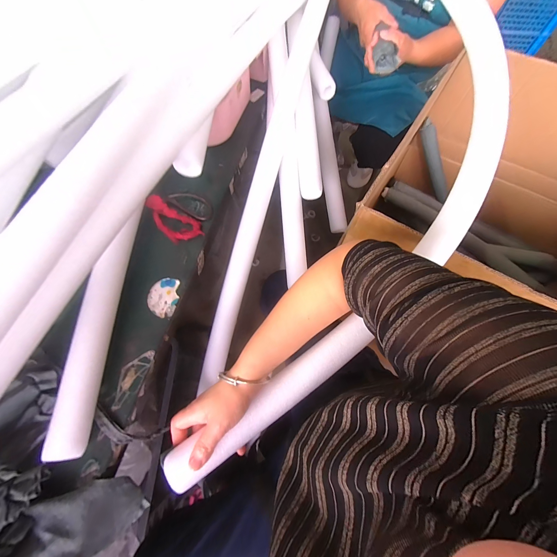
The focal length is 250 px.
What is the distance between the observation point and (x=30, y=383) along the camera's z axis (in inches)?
13.29

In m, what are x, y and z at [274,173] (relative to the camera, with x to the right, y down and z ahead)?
(-0.008, -0.213, 0.501)

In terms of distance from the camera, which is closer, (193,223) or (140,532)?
(193,223)

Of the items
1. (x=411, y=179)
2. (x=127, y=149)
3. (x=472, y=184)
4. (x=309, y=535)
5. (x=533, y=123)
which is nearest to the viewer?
(x=309, y=535)

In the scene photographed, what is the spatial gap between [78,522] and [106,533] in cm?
4.7

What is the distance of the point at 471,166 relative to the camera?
14.66 inches

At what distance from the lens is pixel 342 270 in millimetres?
295

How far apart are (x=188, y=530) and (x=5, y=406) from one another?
1.229 feet

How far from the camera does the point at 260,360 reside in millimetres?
299

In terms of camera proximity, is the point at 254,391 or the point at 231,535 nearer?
the point at 254,391

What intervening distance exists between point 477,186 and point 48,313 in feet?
1.891

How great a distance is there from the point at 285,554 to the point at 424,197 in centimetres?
91.5

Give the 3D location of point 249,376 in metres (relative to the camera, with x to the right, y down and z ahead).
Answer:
(-0.035, 0.119, 0.299)

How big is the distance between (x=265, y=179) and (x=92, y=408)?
1.541 feet

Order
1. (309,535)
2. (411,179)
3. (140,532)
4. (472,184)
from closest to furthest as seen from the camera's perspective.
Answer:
(309,535) → (472,184) → (140,532) → (411,179)

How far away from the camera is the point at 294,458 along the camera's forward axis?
10.45 inches

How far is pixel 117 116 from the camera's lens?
278mm

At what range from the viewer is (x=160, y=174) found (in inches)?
13.63

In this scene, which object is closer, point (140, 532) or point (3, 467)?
point (3, 467)

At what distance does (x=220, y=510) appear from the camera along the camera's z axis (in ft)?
1.546

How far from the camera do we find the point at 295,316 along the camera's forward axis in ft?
0.994

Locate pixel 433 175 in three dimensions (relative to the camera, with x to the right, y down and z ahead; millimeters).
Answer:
(512, -339, 816)

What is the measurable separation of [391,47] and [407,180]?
541 millimetres
